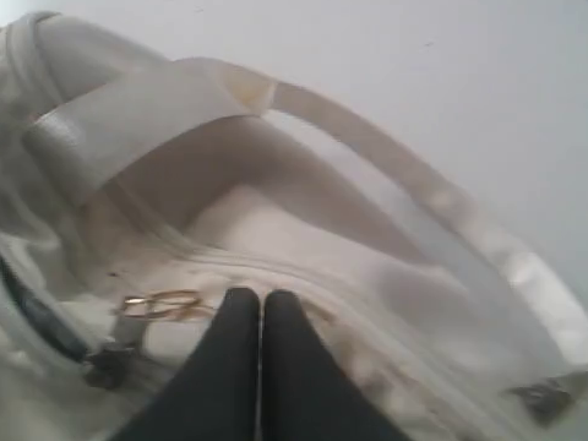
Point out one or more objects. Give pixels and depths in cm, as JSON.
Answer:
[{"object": "dark slit", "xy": [27, 297], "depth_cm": 22.4}]

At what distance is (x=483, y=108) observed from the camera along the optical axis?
36.0cm

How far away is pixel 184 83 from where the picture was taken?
0.267 m

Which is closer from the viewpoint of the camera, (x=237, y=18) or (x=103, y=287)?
(x=103, y=287)

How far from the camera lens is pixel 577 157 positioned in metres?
0.338

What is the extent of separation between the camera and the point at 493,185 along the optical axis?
1.107ft

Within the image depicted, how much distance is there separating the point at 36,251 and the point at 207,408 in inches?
7.64

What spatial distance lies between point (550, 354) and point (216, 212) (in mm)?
162

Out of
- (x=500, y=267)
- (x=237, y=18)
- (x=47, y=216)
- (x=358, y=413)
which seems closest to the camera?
(x=358, y=413)

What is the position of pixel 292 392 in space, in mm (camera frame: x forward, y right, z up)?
(83, 0, -23)

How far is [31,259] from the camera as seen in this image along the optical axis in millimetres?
241

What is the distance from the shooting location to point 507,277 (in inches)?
12.23

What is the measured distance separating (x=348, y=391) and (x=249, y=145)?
0.721 ft

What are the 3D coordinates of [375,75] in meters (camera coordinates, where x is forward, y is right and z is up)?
(0.382, 0.052, 0.092)

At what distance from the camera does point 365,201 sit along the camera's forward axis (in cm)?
33.1

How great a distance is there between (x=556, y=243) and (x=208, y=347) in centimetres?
26.9

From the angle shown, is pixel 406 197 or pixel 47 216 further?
pixel 406 197

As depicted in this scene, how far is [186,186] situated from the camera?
28.4 centimetres
